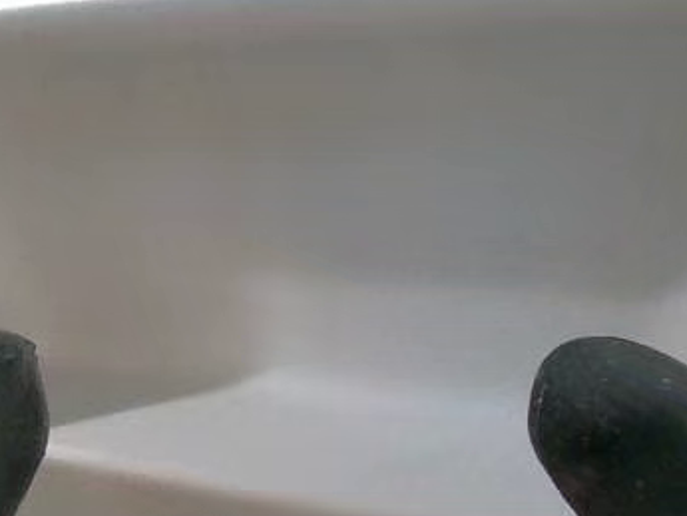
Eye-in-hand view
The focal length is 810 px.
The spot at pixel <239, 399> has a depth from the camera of 437 millimetres.
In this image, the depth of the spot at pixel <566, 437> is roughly 97 millimetres.
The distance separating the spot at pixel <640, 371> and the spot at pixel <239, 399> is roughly 365 millimetres.
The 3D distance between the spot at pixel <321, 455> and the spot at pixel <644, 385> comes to 330 millimetres.
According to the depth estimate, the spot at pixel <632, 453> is 87 millimetres from the camera.
